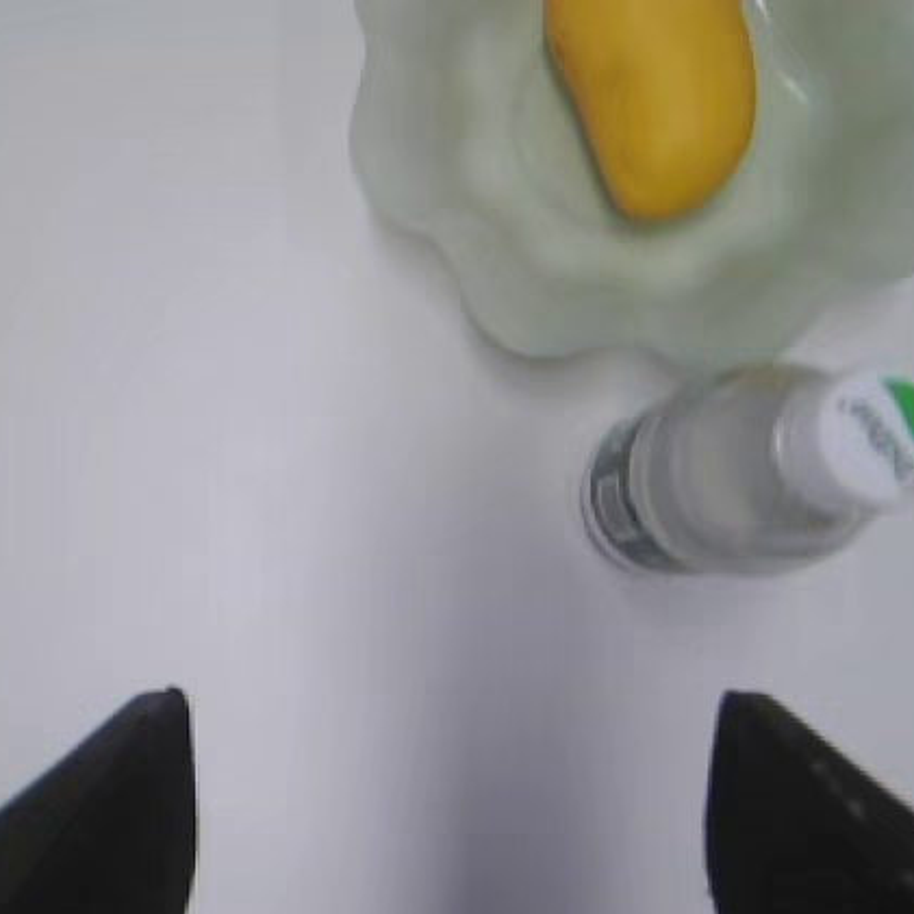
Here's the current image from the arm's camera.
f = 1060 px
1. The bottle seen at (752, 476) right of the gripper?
Yes.
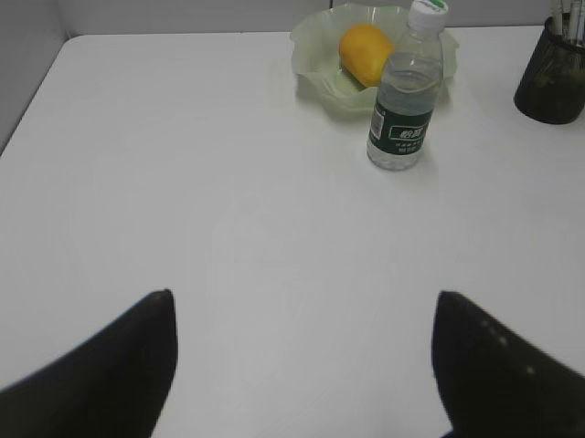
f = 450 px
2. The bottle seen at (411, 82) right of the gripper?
Yes.
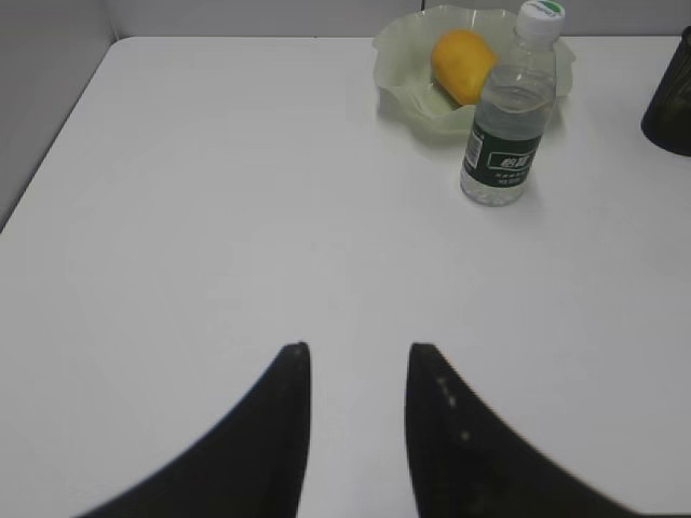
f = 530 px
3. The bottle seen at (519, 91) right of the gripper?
Yes.
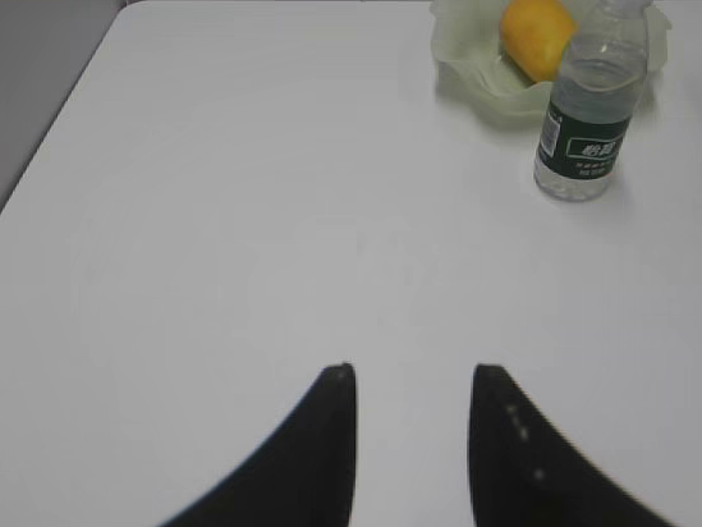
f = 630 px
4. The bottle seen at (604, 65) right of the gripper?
Yes.
